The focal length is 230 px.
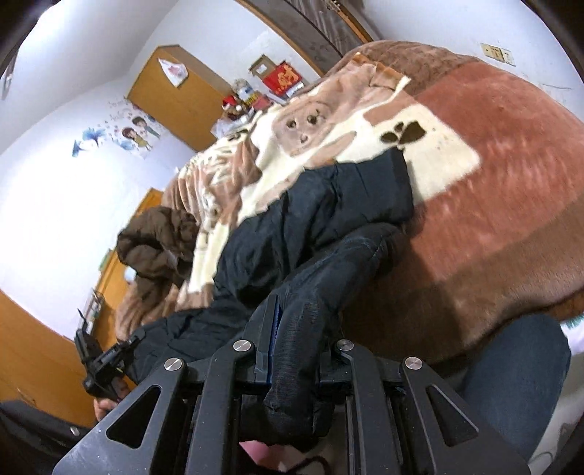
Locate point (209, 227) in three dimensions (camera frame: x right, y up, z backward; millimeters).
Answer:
(-344, 77, -916)

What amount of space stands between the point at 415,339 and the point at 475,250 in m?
0.133

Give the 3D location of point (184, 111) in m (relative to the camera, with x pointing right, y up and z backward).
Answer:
(-1.225, 1.554, -2.069)

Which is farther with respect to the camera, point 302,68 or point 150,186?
point 302,68

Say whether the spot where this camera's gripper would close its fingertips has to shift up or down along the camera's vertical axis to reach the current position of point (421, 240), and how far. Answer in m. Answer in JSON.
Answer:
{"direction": "up", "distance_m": 0.044}

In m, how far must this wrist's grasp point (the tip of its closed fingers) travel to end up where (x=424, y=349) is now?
0.186

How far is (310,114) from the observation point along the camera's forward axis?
0.684 metres

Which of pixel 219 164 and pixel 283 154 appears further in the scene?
pixel 219 164

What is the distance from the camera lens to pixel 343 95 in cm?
63.7

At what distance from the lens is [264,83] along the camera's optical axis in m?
2.206

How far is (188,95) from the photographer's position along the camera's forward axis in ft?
6.302

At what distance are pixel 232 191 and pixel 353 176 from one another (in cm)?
69.5

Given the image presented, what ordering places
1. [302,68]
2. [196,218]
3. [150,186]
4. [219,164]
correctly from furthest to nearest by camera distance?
[302,68]
[150,186]
[196,218]
[219,164]

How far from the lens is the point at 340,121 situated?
628 mm

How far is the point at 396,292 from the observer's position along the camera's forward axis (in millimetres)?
266

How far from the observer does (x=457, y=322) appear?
0.190 m

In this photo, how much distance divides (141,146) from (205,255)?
1975mm

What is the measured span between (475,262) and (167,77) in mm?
2875

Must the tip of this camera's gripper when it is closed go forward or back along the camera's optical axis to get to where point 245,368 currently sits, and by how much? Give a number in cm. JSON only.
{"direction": "back", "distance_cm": 6.0}

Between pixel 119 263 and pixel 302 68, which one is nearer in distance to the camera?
pixel 119 263

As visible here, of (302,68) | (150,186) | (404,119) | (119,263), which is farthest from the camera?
(302,68)

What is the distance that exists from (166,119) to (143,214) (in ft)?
6.464

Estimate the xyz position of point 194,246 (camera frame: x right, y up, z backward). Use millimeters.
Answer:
(-435, -1, -957)

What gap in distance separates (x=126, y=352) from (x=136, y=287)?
790 millimetres

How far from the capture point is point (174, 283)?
0.916 m

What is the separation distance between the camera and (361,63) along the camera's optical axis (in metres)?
0.705

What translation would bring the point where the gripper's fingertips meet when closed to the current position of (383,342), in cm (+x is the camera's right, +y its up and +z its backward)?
(11.3, -8.2, -11.4)
